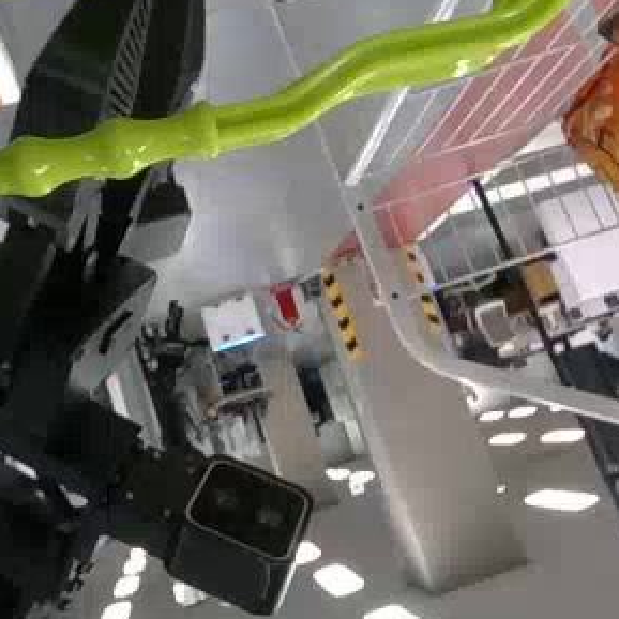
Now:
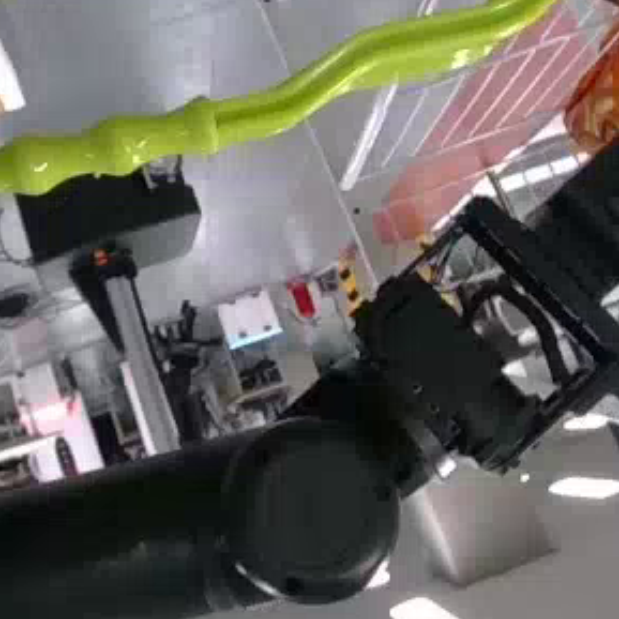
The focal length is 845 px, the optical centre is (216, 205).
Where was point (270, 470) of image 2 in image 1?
moved
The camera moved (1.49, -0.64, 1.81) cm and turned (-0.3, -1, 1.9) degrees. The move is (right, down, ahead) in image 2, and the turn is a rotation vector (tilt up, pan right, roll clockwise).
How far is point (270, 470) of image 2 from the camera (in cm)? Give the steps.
Same point in image 1: it moved, so can't triangulate
Depth ~ 34.1 cm
